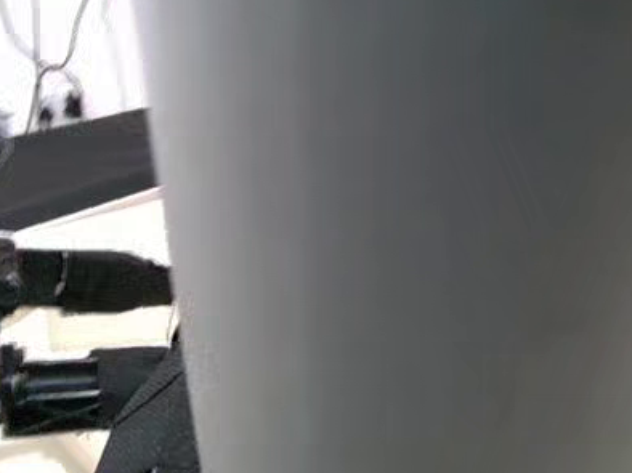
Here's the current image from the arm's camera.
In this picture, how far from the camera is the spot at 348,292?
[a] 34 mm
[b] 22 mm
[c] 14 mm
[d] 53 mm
d
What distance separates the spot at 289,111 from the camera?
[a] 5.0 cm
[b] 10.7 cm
a
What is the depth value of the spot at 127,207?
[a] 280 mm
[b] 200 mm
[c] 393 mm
c
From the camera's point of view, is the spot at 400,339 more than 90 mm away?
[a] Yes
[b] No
b
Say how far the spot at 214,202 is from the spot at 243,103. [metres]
0.009 m
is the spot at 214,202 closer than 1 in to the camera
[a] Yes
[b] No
b
